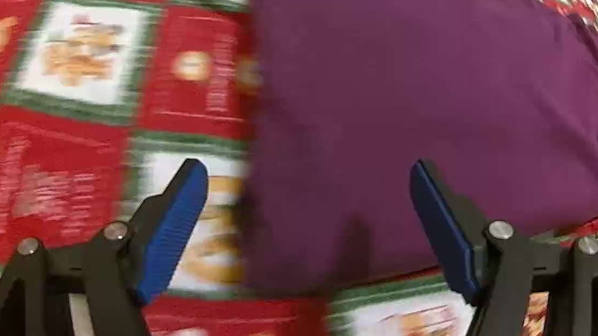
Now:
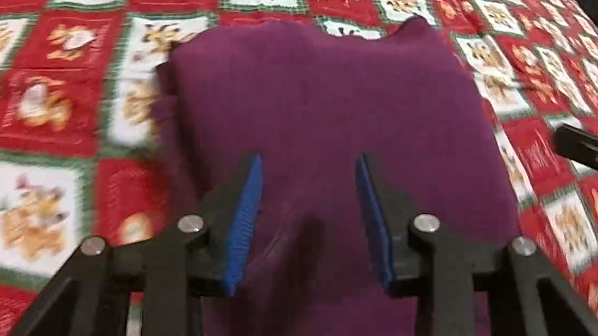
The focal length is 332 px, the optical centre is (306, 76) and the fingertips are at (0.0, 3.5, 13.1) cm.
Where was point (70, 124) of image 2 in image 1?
out of view
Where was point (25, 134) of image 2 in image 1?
out of view
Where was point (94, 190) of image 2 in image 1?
[157, 29]
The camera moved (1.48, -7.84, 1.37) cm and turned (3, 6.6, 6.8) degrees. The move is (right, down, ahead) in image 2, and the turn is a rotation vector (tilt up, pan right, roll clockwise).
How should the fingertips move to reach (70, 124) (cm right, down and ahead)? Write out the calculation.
In image 1: out of view, so can't triangulate
Estimated depth ≈ 18.8 cm
Right of the camera ≈ -16.5 cm
Down from the camera ≈ 3.4 cm
Offset = (right, down, depth) − fingertips = (-16.5, 3.4, 18.8) − (0.0, 3.5, 13.1) = (-16.5, -0.1, 5.7) cm
Is that point where the fingertips would close? no
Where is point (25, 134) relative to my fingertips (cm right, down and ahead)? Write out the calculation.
In image 1: out of view, so can't triangulate
Estimated depth ≈ 16.8 cm
Right of the camera ≈ -19.7 cm
Down from the camera ≈ 4.0 cm
Offset = (right, down, depth) − fingertips = (-19.7, 4.0, 16.8) − (0.0, 3.5, 13.1) = (-19.7, 0.5, 3.7) cm
Is that point where the fingertips would close? no
